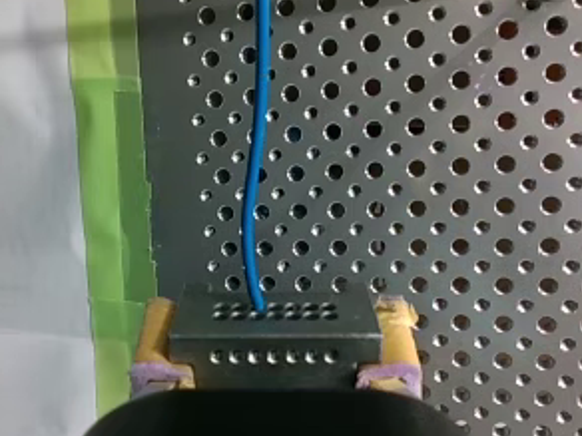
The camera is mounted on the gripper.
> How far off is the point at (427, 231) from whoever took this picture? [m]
0.301 m
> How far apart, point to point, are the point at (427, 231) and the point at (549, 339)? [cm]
8.0 cm
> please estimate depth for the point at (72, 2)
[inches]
12.3 in
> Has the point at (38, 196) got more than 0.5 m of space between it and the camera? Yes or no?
no
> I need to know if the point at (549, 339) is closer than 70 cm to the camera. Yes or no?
yes
